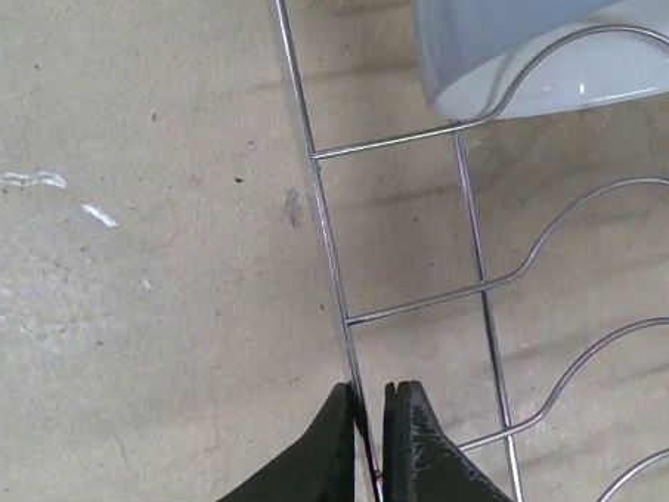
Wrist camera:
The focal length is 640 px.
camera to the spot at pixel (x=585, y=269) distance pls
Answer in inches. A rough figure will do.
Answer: 8 inches
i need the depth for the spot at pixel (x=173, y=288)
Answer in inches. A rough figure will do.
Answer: 7 inches
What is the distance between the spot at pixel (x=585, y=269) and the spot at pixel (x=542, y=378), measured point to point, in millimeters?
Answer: 40 millimeters
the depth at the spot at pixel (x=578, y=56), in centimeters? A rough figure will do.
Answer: 16 centimeters
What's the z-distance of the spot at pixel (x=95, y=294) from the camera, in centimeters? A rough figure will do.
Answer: 19 centimeters
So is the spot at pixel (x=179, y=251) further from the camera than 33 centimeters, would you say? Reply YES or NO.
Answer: NO
